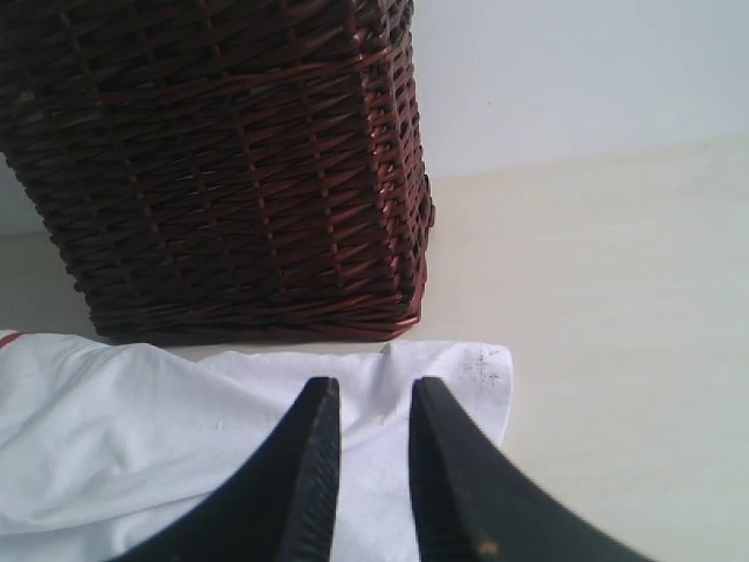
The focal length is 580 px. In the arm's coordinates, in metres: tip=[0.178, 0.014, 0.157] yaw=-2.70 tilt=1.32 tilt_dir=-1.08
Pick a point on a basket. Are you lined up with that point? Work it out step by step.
Basket: at (214, 155)
Going straight down, the gripper lands: below the image
Error right in the image ≈ -0.110 m
Error up in the image ≈ 0.262 m
Image right, in the arm's axes = (cos(yaw), sin(yaw)) = (cos(-2.70), sin(-2.70)) = (-0.904, -0.427)
Image up, in the arm's axes = (-sin(yaw), cos(yaw)) = (0.427, -0.904)
Move = error right × image right + error up × image up = -0.110 × (-0.904, -0.427) + 0.262 × (0.427, -0.904) = (0.211, -0.190) m
New position = tip + move = (0.178, 0.014) + (0.211, -0.190) = (0.389, -0.176) m
Length of the move = √(0.211² + (-0.190)²) = 0.284 m
Lined up (within 0.02 m)? 0.284 ≥ 0.02, so no
